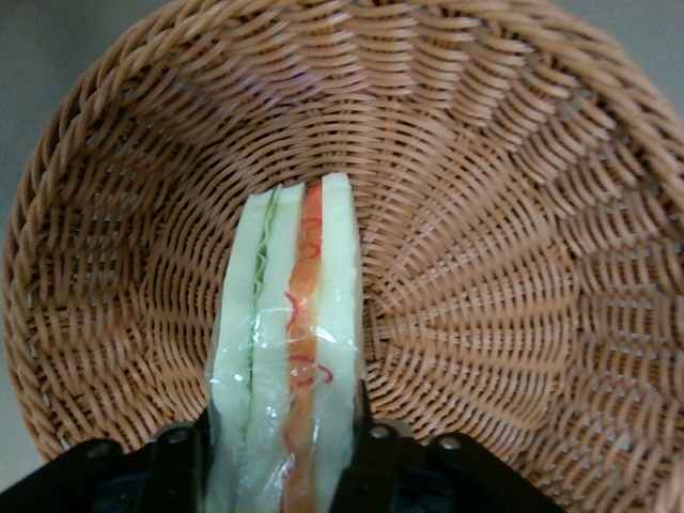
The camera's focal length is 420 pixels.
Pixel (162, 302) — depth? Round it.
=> ~21 cm
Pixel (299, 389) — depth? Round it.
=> ~13 cm
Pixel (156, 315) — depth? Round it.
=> ~21 cm
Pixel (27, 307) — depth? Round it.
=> ~18 cm
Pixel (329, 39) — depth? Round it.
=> ~16 cm
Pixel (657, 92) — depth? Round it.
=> ~14 cm
